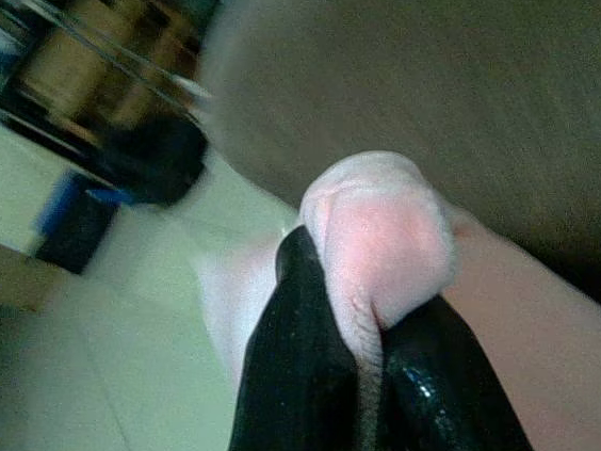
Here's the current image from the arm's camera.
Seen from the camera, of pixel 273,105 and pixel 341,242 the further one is pixel 273,105.
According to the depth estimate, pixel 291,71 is 9 in from the camera.
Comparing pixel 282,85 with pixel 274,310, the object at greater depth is pixel 282,85.
